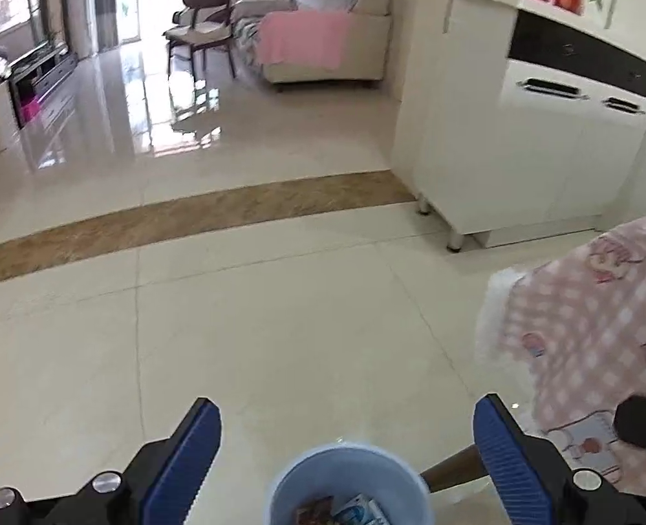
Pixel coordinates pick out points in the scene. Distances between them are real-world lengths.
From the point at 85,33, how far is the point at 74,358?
4572 mm

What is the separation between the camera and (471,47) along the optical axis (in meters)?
0.958

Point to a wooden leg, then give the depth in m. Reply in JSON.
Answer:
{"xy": [452, 467], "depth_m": 0.522}

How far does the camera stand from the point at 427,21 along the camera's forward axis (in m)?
1.179

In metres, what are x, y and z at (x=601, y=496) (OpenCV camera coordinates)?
(0.057, 0.047, 0.056)

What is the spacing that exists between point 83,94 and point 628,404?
360.6 centimetres

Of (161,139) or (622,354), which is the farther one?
(161,139)

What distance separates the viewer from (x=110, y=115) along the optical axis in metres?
2.211

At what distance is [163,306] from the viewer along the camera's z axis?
103.5 centimetres

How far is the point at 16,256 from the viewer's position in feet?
3.811

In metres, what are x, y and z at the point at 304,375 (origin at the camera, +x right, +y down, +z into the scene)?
(-0.045, 0.262, 0.901)

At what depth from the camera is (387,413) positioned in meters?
0.834

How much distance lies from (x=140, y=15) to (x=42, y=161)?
3489 mm

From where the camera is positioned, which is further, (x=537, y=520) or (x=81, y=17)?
(x=81, y=17)

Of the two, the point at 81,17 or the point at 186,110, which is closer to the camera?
the point at 186,110

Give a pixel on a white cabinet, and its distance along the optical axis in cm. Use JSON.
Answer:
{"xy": [539, 118], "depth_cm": 98.9}

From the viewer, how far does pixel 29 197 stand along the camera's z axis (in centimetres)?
146.5

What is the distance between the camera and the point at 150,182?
154.1 cm

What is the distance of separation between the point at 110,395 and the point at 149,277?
0.402m

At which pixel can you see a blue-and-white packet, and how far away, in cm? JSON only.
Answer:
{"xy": [368, 520], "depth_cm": 58.6}
